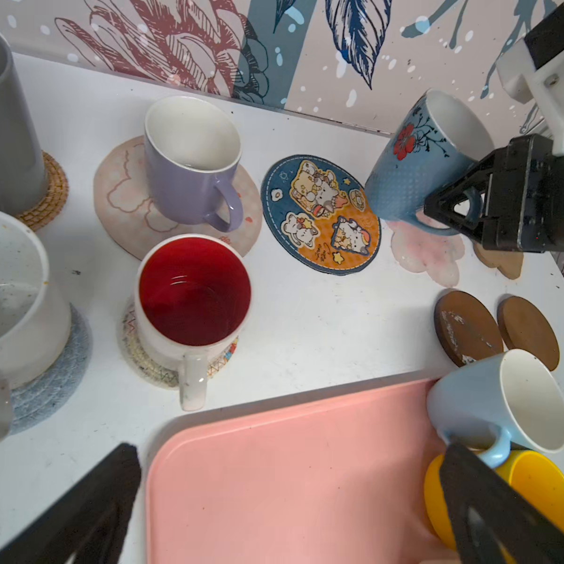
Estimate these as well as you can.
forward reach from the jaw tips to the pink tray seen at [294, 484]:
4.2 inches
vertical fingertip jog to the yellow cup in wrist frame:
7.1 inches down
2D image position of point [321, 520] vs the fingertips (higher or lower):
lower
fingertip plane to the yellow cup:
4.4 inches
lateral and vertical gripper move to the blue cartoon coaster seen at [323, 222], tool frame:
1.8 inches to the right; 1.7 inches down
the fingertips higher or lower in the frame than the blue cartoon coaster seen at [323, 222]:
lower
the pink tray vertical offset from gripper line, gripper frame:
7.4 inches down
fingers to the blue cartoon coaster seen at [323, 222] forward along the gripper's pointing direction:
13.6 inches
